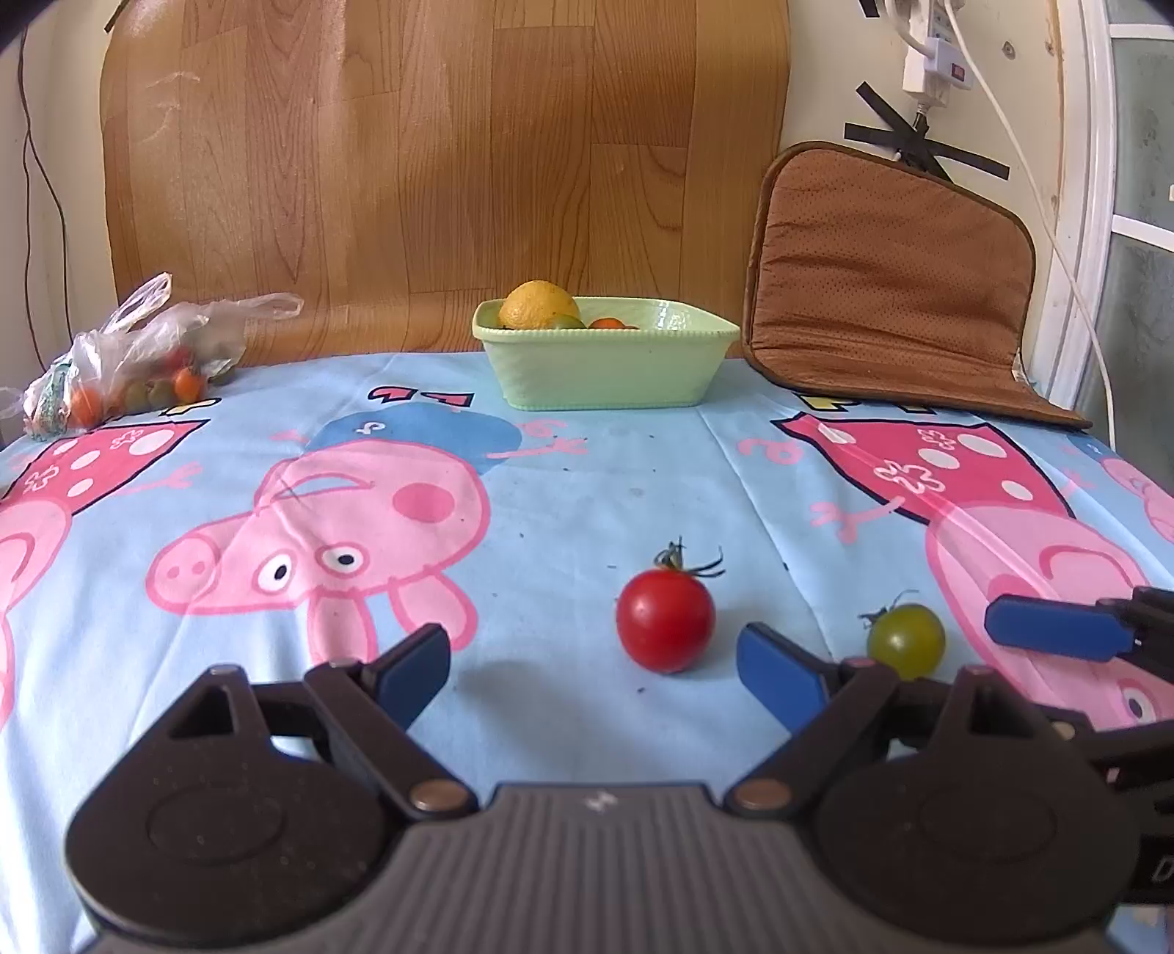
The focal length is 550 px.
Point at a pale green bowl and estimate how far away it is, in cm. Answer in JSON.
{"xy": [666, 362], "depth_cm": 32.2}
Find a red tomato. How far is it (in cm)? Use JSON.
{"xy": [666, 614], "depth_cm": 14.8}
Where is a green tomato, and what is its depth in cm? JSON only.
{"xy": [907, 637], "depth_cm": 14.5}
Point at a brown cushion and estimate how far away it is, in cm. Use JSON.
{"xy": [890, 282], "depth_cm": 47.2}
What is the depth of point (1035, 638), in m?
0.14
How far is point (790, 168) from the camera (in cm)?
42.4
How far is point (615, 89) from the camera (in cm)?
37.4
